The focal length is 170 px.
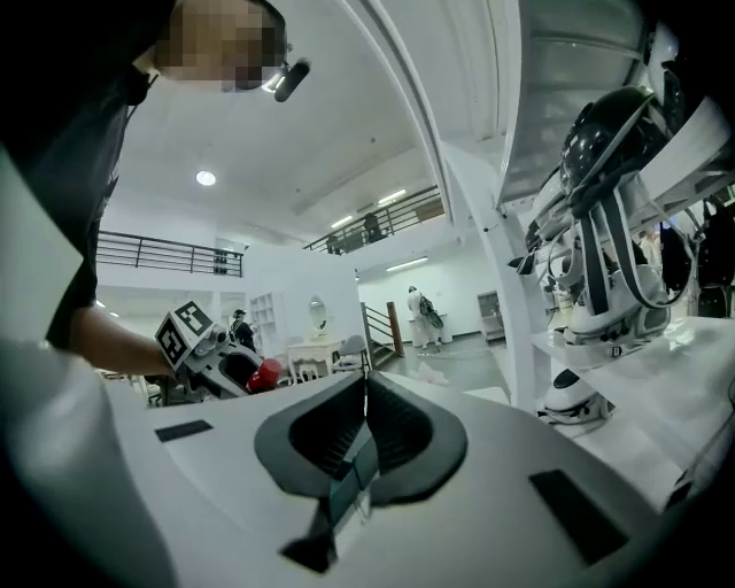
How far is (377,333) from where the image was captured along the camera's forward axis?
4434 millimetres

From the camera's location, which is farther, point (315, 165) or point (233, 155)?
point (315, 165)

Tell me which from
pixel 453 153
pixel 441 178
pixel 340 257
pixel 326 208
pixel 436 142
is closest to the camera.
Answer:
pixel 453 153

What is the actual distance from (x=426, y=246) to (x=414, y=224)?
68.6cm

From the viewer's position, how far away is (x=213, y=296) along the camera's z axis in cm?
403.4

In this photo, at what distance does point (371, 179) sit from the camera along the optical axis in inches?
230.40

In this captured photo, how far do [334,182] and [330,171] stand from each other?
518 mm

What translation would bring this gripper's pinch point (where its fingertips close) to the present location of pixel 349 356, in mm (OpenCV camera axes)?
(-248, 903, 2255)

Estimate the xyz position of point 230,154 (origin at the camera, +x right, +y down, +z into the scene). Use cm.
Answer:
(-374.5, -367.8, 325.6)

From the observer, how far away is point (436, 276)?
15.234 ft

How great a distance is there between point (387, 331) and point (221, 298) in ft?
16.262

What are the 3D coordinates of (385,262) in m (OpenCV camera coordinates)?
(0.462, -0.706, 4.510)

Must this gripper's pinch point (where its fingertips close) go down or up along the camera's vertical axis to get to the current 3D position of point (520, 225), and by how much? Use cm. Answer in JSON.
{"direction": "up", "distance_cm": 46.2}

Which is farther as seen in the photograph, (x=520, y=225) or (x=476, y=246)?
(x=476, y=246)

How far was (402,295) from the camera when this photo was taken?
16.555 feet

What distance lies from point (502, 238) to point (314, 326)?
9.863 ft

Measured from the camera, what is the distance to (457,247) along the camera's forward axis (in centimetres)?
438.5

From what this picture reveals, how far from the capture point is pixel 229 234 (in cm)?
541.4

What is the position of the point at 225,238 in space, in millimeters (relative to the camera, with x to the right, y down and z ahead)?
(-5294, -1901, 5284)

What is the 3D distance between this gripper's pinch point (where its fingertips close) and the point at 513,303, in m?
1.179

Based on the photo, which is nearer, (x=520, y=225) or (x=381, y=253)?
(x=520, y=225)

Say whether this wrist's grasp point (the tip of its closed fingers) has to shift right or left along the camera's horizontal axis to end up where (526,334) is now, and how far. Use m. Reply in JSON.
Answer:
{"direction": "right", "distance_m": 0.960}

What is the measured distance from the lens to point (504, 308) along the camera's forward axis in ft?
3.191

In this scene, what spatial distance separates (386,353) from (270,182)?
6.250 meters

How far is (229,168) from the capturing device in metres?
3.628

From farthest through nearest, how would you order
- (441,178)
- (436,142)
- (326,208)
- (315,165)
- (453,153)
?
(326,208) > (315,165) > (441,178) > (436,142) > (453,153)

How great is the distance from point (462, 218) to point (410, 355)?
3.013 metres
